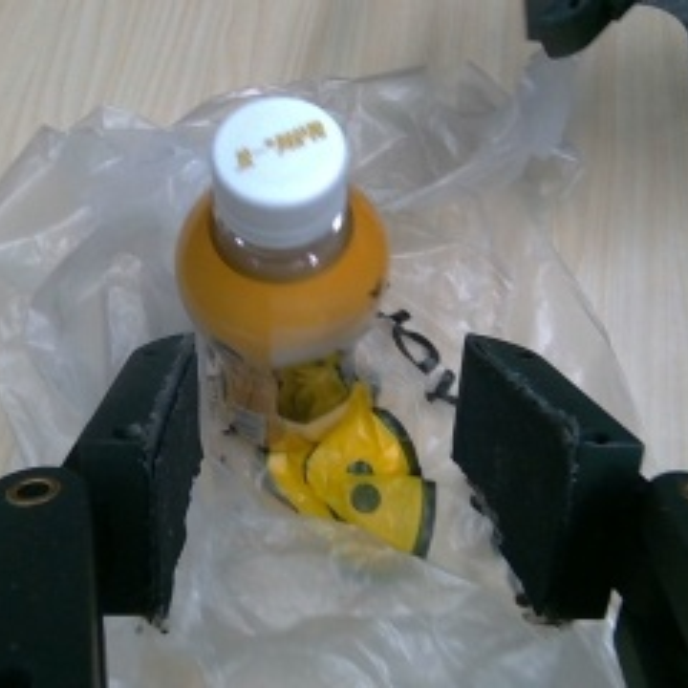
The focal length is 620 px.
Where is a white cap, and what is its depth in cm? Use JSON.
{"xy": [282, 144], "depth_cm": 13.3}
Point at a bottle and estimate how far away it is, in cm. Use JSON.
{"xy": [282, 265], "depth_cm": 14.7}
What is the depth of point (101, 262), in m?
0.208
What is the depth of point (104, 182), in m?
0.256
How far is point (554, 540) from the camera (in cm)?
7.4
